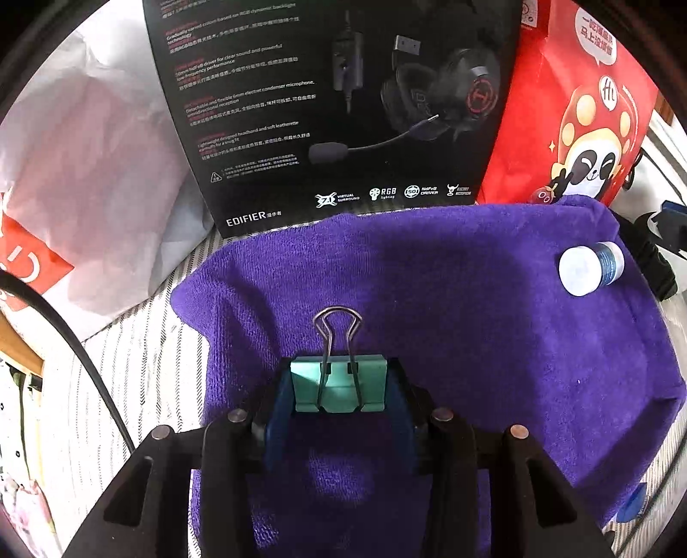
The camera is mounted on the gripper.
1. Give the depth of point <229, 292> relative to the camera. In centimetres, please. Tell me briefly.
Point <229, 292> has a depth from the camera of 11.5 cm.
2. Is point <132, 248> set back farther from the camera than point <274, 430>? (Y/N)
Y
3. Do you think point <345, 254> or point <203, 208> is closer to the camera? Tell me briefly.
Between point <345, 254> and point <203, 208>, the one closer to the camera is point <345, 254>.
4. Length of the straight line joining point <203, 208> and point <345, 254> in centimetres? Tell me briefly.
The actual distance between point <203, 208> and point <345, 254> is close to 11.3 cm.
